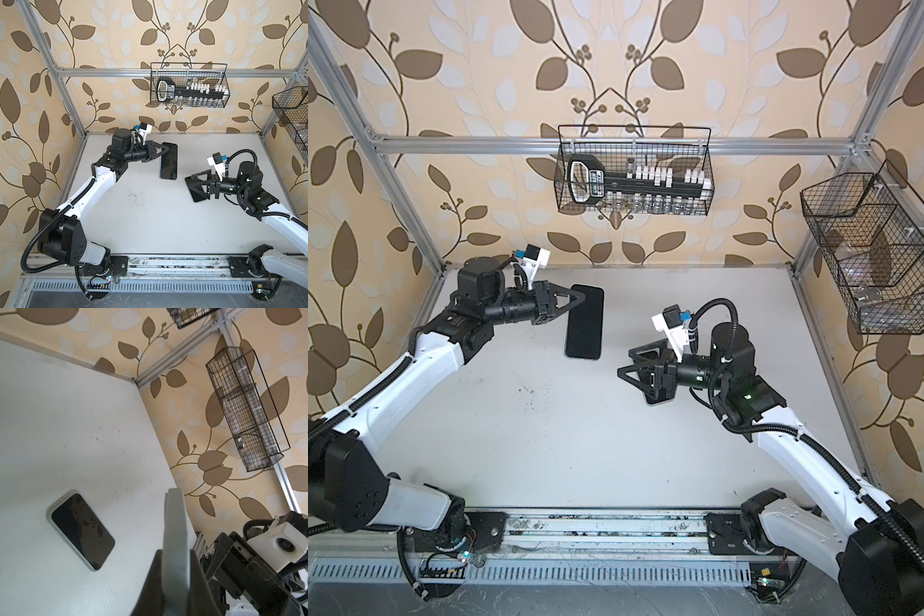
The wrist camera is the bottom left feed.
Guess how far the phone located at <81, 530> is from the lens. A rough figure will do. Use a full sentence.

In camera coordinates, the phone located at <81, 530> has a depth of 35 cm.

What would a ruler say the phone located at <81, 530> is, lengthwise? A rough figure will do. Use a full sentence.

In the real world, the longest dimension of the phone located at <81, 530> is about 15 cm.

